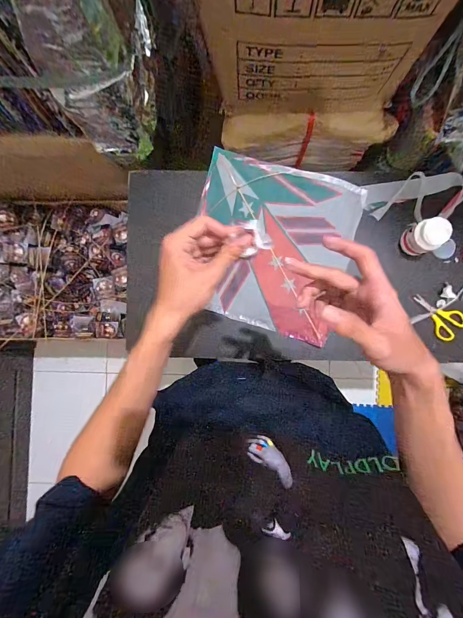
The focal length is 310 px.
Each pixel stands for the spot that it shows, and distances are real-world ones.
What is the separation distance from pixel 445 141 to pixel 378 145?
191 mm

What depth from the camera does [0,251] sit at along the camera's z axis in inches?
37.46

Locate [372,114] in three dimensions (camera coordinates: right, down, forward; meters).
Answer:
(0.327, -0.449, 0.731)

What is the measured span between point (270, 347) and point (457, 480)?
0.388 metres

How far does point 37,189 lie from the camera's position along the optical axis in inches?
35.58

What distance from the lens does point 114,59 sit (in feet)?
1.704

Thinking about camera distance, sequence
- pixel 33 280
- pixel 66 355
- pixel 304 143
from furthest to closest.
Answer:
pixel 66 355 > pixel 33 280 > pixel 304 143

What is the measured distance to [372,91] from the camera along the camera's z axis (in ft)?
2.223

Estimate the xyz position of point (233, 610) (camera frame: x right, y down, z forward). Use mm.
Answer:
(1, 175, 174)

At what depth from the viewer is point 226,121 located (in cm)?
77.3

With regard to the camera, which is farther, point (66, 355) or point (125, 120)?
point (66, 355)

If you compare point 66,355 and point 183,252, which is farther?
point 66,355

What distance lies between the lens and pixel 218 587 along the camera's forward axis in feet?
0.606

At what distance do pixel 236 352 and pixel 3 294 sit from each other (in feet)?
2.613

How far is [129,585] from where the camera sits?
0.188 meters

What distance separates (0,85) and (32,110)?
0.057m

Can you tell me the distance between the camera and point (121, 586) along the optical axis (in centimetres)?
18.8

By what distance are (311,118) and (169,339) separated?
2.283 ft

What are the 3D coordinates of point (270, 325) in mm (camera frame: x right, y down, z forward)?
(82, 35, 648)

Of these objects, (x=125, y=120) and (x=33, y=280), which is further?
(x=33, y=280)

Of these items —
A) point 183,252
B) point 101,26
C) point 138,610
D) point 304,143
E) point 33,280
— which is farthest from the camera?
point 33,280

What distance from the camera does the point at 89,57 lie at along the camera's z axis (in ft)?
1.627

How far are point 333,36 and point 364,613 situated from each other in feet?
2.442
